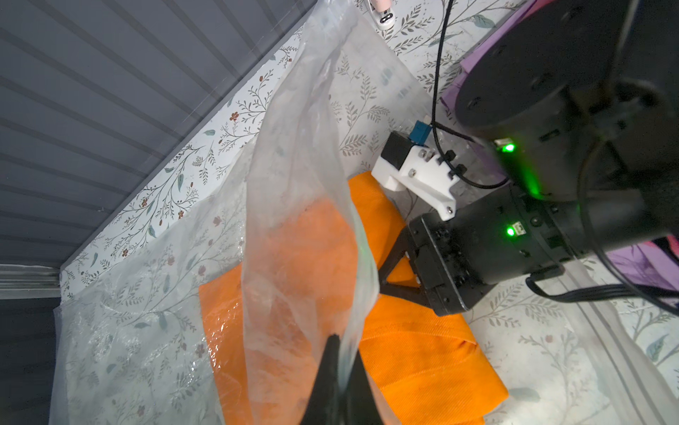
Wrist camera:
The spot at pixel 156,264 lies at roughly 40.7 centimeters from the camera.
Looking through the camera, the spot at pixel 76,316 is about 44.9 centimeters away.
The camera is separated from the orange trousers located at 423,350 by 20.6 centimeters.
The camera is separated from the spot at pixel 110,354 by 39.4 centimeters.
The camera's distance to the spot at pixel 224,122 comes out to 43.2 centimeters.
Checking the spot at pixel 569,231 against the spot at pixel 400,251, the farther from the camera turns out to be the spot at pixel 400,251.
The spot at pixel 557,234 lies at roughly 13.2 centimeters from the camera.
